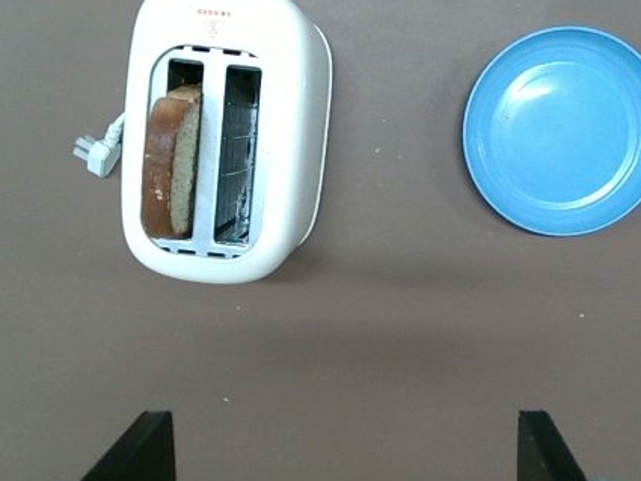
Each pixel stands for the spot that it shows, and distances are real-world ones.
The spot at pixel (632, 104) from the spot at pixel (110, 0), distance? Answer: 511 mm
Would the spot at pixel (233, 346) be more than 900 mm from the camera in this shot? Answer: No
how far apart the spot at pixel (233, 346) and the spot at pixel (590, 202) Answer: 388 mm
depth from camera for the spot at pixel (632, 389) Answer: 588 mm
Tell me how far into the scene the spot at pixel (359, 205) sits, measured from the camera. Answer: 581 mm
